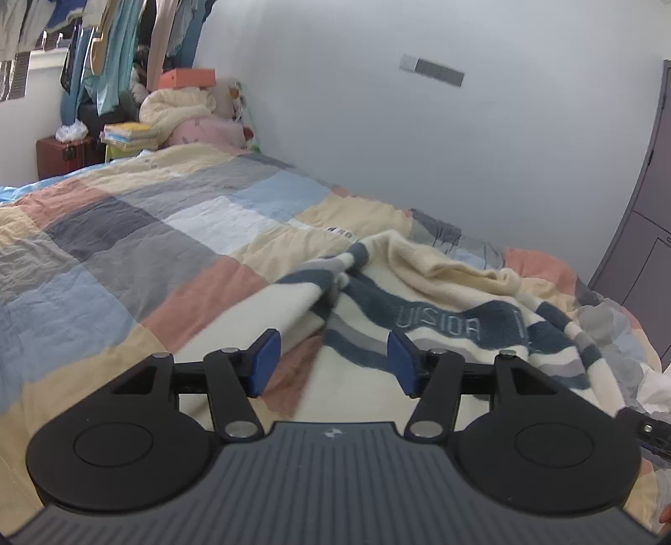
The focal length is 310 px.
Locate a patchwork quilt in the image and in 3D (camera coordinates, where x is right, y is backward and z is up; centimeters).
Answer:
(139, 252), at (-31.2, -42.9, 1.7)

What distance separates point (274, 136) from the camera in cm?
194.7

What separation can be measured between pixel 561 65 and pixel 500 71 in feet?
1.338

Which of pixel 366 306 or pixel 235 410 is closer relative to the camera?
pixel 235 410

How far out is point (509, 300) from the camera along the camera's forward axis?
0.481 meters

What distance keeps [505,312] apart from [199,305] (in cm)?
43.3

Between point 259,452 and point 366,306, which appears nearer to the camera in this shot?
point 259,452

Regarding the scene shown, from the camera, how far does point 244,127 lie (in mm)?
1863

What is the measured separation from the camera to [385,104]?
164.1 centimetres

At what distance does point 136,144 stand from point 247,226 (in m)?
1.289

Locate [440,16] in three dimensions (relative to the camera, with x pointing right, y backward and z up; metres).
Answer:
(0.594, -1.296, 1.397)

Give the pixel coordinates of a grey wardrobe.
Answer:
(646, 252)

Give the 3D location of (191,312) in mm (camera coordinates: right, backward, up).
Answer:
(-179, -359, -63)

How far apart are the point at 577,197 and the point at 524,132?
0.518m

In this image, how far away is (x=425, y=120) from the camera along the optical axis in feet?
5.278

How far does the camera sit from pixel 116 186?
0.585m

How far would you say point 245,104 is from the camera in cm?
188.6

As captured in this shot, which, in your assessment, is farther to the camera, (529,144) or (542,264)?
(529,144)

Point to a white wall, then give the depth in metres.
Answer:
(420, 147), 1.685 metres

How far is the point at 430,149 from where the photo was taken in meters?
1.671

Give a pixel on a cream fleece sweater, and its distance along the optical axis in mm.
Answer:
[440,302], 498 mm
